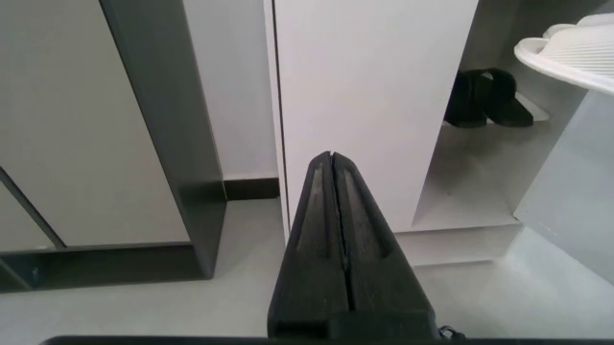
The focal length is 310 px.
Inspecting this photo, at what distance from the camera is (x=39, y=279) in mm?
722

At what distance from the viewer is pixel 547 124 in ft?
1.961

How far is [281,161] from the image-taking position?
57.4 centimetres

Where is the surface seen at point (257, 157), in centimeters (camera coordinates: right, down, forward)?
(-13.7, -5.3, 88.0)

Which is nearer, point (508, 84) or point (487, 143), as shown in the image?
point (508, 84)

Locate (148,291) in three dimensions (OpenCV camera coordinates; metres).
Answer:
(-0.365, 0.265, 0.717)

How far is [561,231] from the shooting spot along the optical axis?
601 millimetres

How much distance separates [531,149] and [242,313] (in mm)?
700

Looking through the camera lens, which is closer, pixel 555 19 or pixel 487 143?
pixel 555 19

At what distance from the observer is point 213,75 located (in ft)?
2.392

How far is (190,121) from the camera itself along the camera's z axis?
0.658 meters

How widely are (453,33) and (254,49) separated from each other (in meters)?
0.426

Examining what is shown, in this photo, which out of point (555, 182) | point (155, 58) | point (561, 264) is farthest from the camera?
point (561, 264)

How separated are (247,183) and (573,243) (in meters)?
0.767

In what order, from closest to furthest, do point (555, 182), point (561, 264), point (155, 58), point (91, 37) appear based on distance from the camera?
1. point (91, 37)
2. point (155, 58)
3. point (555, 182)
4. point (561, 264)

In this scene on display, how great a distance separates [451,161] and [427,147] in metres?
0.341

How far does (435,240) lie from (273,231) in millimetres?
412

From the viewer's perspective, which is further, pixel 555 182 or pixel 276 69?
pixel 555 182

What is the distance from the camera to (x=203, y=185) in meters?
0.734

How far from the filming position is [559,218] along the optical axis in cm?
59.9

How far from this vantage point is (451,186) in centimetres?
76.8

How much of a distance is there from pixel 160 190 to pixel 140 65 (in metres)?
0.216

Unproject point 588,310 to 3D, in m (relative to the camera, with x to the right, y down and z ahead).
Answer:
(0.604, 0.288, 0.667)
